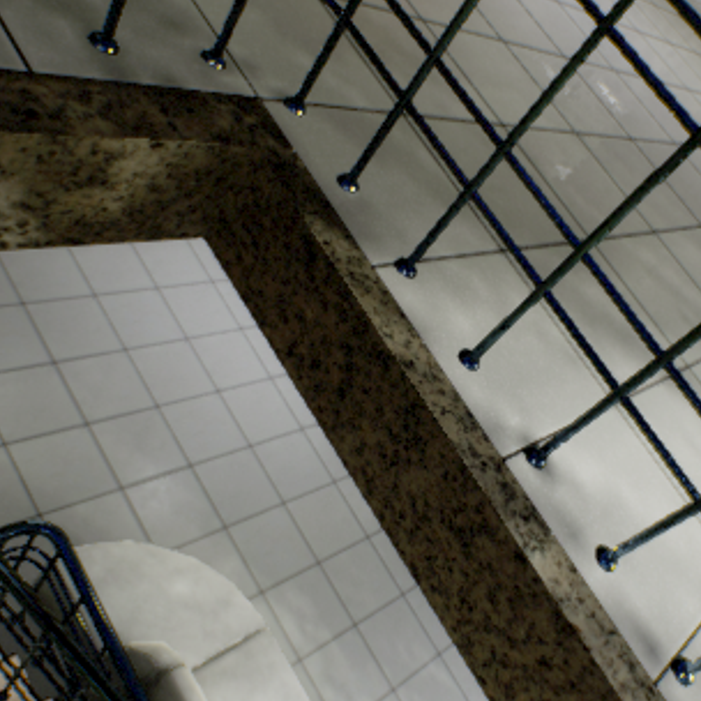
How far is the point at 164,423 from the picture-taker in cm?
536

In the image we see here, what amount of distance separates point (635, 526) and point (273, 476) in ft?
13.8

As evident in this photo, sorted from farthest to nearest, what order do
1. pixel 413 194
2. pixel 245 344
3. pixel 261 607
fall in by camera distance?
pixel 245 344 → pixel 261 607 → pixel 413 194

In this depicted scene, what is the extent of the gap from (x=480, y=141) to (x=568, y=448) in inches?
44.0

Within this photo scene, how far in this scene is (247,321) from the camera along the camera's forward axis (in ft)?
20.8

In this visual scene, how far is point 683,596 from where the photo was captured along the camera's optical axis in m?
1.47

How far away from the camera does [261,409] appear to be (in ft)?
19.2

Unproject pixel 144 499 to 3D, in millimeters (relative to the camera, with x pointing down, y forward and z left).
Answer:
(969, 4940, 1294)

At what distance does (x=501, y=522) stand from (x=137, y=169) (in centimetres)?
99

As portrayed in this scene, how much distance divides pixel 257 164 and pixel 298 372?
459 millimetres

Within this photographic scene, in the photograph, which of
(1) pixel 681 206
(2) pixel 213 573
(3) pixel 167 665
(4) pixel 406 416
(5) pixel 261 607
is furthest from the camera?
(5) pixel 261 607

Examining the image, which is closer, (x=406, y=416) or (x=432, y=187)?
(x=406, y=416)

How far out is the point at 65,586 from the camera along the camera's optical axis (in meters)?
3.64

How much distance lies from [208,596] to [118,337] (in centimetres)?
228

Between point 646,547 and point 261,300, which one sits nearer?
point 646,547

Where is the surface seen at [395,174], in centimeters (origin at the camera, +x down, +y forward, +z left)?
(-44, 189, -12)

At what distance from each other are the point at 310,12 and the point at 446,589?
5.37ft

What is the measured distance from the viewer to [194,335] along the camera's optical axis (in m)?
5.98

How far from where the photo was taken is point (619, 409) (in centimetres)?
178

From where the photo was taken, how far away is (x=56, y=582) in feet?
12.7

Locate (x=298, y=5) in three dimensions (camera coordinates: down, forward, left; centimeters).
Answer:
(-97, 217, 13)

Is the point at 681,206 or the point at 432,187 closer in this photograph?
the point at 432,187

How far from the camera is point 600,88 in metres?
3.32
